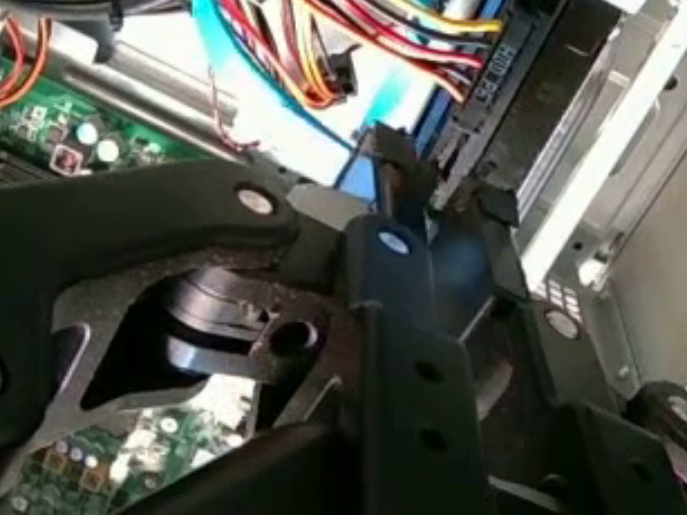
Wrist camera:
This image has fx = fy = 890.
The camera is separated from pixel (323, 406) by 9.9 centimeters.
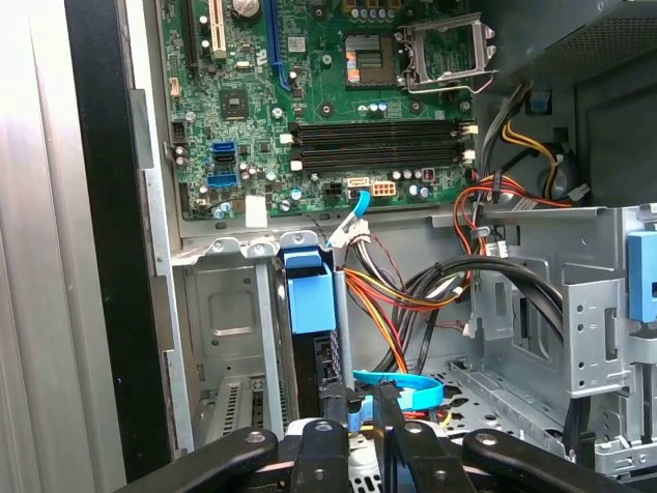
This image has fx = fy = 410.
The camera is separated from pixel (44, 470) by 33.2 centimeters.
